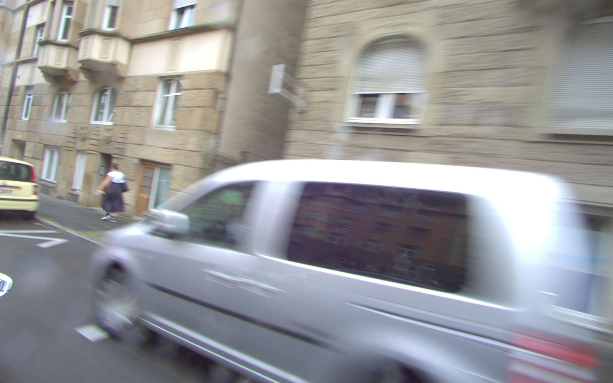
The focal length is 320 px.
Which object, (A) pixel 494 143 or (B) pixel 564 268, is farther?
(A) pixel 494 143

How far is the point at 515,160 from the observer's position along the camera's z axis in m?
5.36

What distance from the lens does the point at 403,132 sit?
250 inches

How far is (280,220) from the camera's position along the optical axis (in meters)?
2.22

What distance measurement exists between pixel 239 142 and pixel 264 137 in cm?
130

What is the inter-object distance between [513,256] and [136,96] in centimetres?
1277

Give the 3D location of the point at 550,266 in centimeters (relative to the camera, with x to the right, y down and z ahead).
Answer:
(113, 30, 147)

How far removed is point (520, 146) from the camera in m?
5.36

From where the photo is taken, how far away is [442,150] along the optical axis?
19.5ft

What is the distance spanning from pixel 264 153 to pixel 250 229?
309 inches

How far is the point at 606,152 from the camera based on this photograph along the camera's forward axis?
4755 mm

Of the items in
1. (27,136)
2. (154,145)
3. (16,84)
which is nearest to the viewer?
(154,145)

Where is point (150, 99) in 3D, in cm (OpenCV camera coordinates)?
(-544, -337, 1091)

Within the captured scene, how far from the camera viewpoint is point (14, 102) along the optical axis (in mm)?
17390

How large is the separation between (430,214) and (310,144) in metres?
5.91

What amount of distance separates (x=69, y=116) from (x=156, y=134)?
21.4 feet

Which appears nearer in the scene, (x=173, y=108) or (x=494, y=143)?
(x=494, y=143)

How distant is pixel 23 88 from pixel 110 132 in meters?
9.99

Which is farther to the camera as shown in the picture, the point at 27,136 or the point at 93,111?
the point at 27,136

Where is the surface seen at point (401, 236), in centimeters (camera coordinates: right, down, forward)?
(53, 20, 179)

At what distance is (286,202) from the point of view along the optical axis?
2.23 metres

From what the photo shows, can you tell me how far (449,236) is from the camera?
168 cm

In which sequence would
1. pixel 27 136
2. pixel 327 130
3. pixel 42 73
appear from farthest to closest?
pixel 27 136 → pixel 42 73 → pixel 327 130
